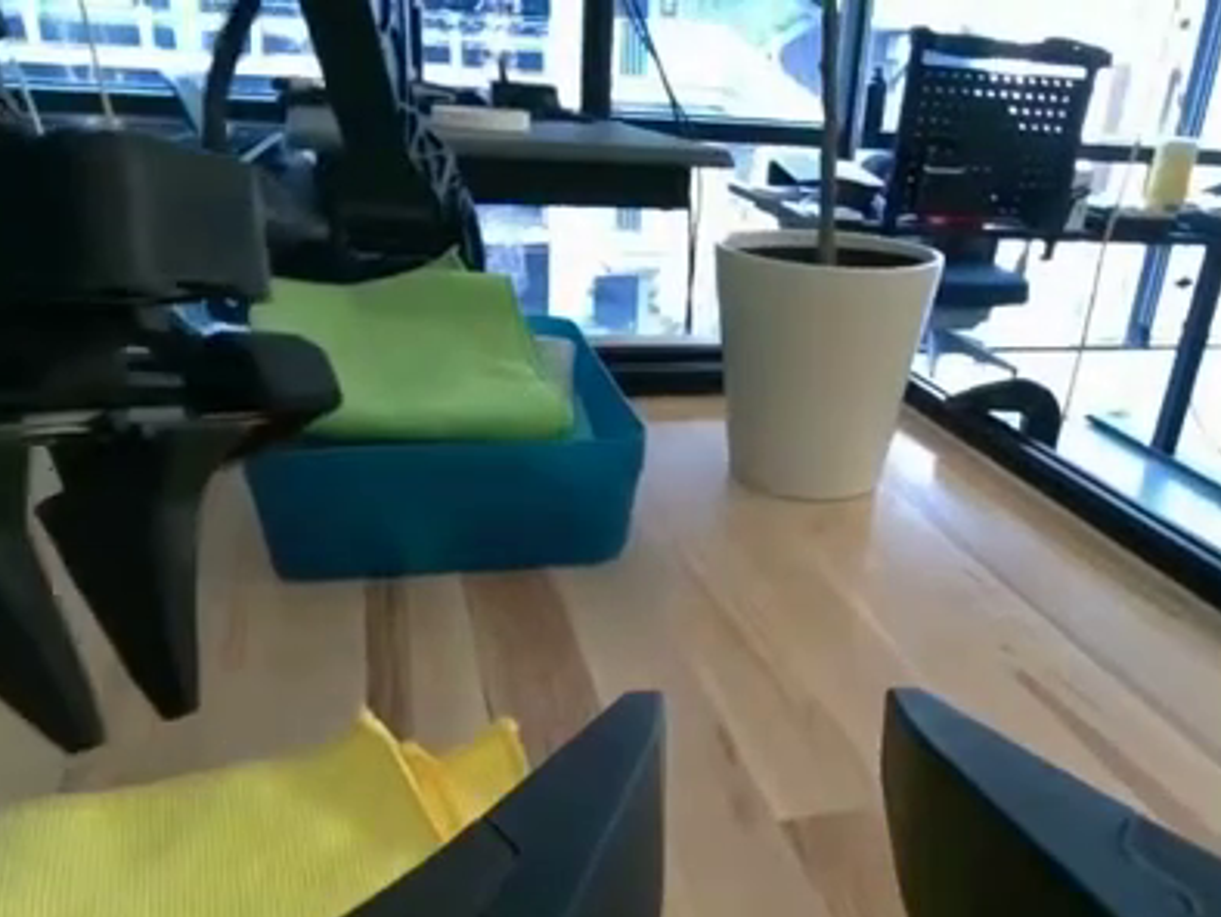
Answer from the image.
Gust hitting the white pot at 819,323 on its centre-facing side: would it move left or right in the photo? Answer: right
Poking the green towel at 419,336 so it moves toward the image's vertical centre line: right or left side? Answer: left
